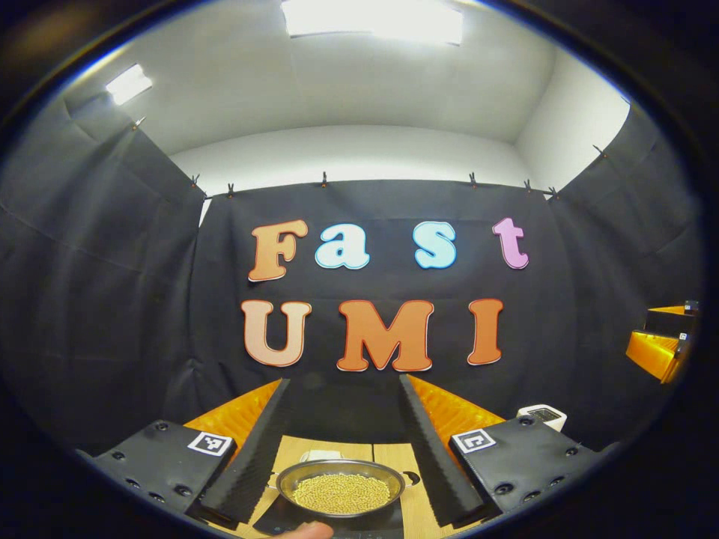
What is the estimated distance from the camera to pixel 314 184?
101.6 centimetres

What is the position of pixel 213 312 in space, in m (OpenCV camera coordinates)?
(-0.617, 0.211, 0.859)

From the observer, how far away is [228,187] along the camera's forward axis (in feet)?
3.441

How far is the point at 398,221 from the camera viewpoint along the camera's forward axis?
35.92 inches

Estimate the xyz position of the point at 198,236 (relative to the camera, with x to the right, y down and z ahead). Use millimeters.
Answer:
(-774, -183, 943)

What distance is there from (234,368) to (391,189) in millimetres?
1086

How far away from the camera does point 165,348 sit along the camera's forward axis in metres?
0.630

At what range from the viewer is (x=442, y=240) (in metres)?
0.867

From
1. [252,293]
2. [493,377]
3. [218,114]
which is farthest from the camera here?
[218,114]

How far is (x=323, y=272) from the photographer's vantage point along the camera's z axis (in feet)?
2.867

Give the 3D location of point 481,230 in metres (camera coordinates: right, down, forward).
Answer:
(0.498, -0.176, 0.865)

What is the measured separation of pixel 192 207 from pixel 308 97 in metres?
1.573

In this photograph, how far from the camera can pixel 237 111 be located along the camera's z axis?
155.6 cm

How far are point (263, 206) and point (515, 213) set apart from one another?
1.161 metres

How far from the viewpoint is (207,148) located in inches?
72.51

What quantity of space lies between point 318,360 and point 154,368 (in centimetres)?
63.9

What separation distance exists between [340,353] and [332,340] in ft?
0.196

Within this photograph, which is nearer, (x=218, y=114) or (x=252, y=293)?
(x=252, y=293)

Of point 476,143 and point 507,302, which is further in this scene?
point 476,143

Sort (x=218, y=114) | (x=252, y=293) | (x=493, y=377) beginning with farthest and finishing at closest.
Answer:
(x=218, y=114) > (x=252, y=293) > (x=493, y=377)

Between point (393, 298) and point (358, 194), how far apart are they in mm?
519

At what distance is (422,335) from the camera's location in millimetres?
772

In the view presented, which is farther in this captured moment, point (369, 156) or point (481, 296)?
point (369, 156)
